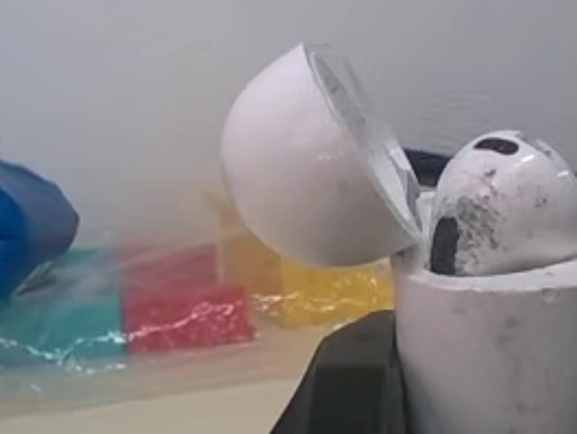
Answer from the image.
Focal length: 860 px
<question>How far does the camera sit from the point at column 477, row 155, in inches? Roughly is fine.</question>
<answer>3 in from the camera.</answer>
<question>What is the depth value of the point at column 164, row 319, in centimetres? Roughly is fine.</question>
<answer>The depth is 47 cm.</answer>
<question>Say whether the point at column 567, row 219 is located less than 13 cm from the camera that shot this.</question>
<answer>Yes.</answer>
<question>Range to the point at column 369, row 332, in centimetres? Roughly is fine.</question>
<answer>Maybe 9 cm.</answer>
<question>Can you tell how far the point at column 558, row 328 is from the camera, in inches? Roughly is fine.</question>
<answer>Somewhere near 3 in.</answer>
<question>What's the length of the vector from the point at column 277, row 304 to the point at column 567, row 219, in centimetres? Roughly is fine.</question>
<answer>Somewhere around 43 cm.</answer>
